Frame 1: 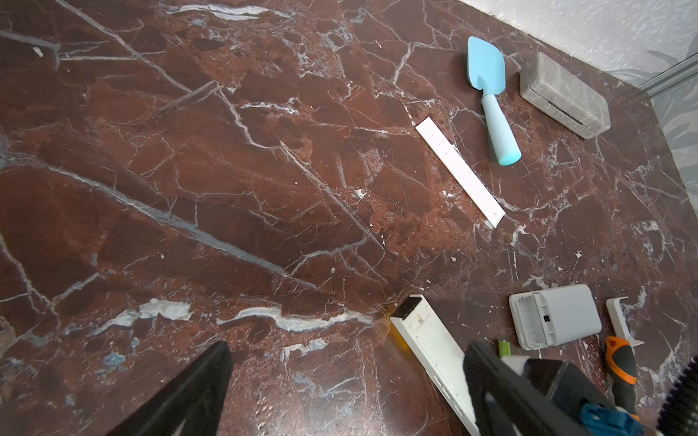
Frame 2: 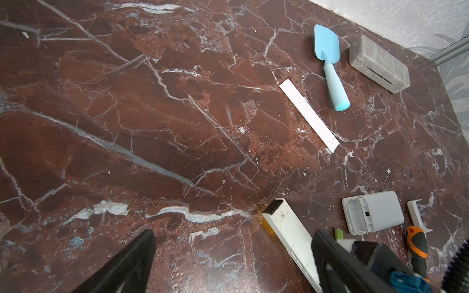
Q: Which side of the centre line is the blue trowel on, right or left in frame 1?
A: Right.
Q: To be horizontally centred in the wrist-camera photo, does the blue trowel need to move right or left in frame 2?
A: Left.
